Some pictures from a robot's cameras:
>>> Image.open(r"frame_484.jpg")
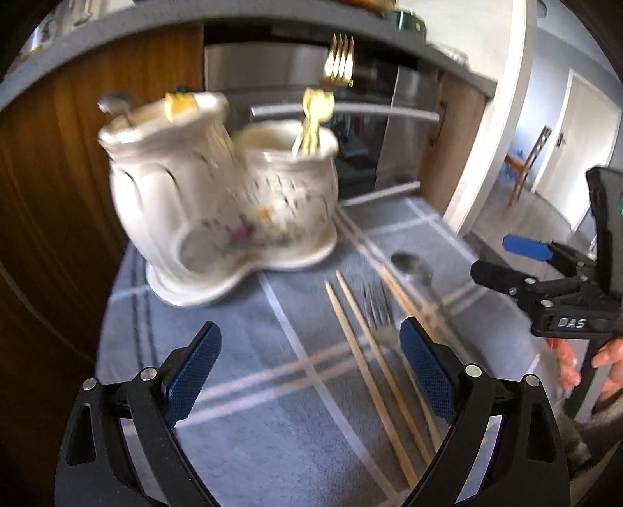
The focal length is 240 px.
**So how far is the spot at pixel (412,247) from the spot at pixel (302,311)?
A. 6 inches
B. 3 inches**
A

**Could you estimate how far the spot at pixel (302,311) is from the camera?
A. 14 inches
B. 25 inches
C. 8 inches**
C

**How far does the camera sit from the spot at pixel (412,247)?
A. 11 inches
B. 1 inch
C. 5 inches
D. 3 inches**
A

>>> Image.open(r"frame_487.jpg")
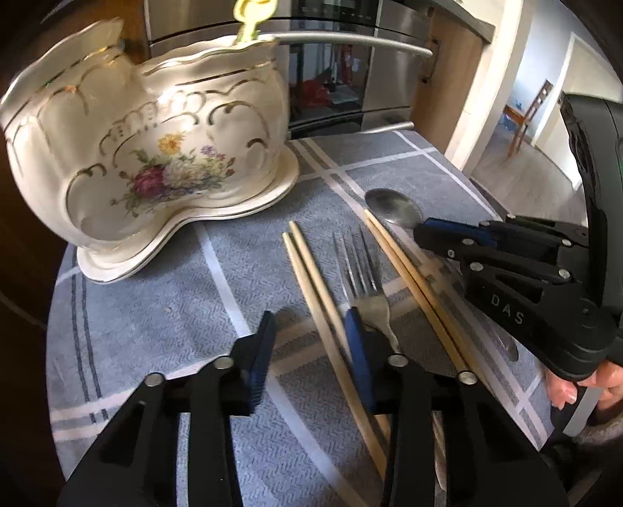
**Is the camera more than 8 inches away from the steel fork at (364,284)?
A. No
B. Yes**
A

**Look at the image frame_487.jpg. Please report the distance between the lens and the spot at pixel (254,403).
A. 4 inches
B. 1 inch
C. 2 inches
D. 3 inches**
D

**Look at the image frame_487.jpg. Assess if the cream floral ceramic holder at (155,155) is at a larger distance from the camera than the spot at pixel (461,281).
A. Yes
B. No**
B

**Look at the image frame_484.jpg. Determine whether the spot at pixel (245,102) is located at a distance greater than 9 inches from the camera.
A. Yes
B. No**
A

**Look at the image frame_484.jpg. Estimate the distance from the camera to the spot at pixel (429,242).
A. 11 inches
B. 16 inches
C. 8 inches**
A

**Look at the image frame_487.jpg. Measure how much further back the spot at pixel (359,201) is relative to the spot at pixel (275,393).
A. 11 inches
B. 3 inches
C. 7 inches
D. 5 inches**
B

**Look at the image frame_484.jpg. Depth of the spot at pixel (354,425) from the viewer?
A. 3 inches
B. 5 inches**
B

